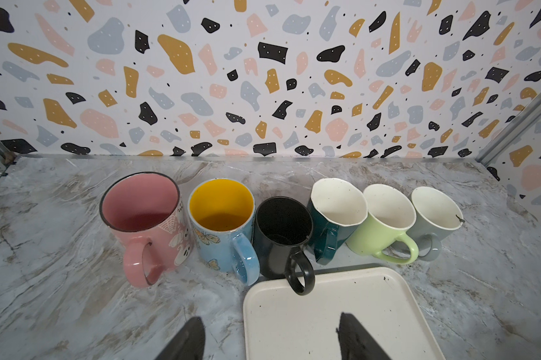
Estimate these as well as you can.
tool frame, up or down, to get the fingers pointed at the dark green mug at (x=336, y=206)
Down
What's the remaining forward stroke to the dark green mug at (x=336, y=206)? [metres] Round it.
0.25 m
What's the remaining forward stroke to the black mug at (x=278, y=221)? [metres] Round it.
0.24 m
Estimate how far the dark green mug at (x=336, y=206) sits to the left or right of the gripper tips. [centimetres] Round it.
Right 11 cm
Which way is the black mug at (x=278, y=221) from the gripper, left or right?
Right
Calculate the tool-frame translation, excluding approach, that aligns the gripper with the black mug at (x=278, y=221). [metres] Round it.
Right 0.01 m, down 0.09 m
